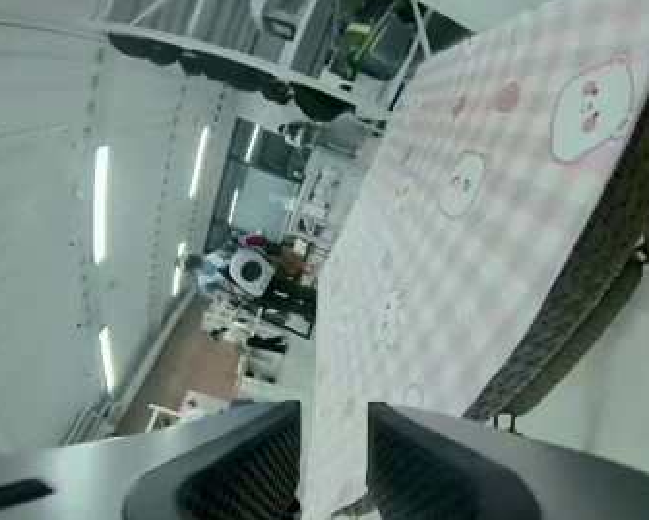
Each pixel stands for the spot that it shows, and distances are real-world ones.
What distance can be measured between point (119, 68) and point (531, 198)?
12.135 feet

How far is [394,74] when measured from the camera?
1.072 meters

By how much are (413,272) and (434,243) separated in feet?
0.151

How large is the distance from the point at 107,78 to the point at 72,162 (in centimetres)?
90.0

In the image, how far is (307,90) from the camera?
1.139 metres

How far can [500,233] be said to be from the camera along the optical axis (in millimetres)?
217

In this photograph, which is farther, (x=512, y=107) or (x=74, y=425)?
(x=74, y=425)

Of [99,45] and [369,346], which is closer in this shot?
[369,346]

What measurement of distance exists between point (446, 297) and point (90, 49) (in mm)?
3328

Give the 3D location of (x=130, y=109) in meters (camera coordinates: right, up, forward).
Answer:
(-2.284, 1.773, 2.898)

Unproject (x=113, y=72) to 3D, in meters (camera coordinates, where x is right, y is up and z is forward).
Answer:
(-2.143, 1.898, 2.323)

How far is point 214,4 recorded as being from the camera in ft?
3.226

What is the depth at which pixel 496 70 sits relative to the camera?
0.278m

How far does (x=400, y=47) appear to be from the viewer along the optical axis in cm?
98.6

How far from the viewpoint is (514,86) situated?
0.794 feet

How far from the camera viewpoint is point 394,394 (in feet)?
0.946

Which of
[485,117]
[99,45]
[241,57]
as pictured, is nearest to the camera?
[485,117]

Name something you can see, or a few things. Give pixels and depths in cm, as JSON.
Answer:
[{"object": "tablecloth", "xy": [485, 193], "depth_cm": 25.2}]
